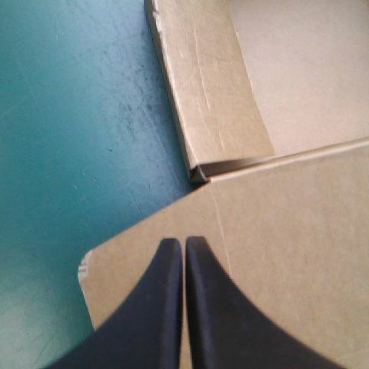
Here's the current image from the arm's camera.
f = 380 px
Query: I want to know how far the point at (289, 136) is from the camera. Report lengths in meters.
Result: approx. 0.35 meters
Query: What is the true 3D distance from the point at (137, 56) to the point at (339, 57), in meters?
Result: approx. 0.19 meters
Query: How far does the point at (77, 178) lie from the point of view of this shot, in meters?
Result: approx. 0.33 meters
Query: I need the actual distance from the point at (77, 178) to the point at (36, 169), not the on-screen one. Report lengths in meters.
Result: approx. 0.04 meters
